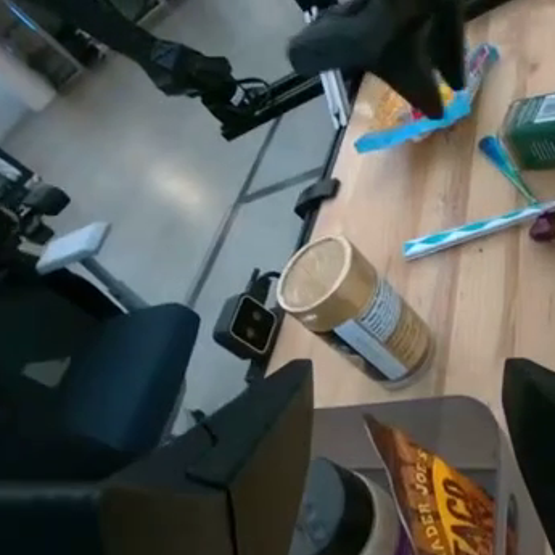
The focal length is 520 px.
In standard pixel coordinates, does the packet at 448,510 have a larger x-coordinate than the lid at 338,512?

Yes

Compared with the packet at 448,510, which side edge of the frame is the lid at 338,512 farther from, left or right?

Right

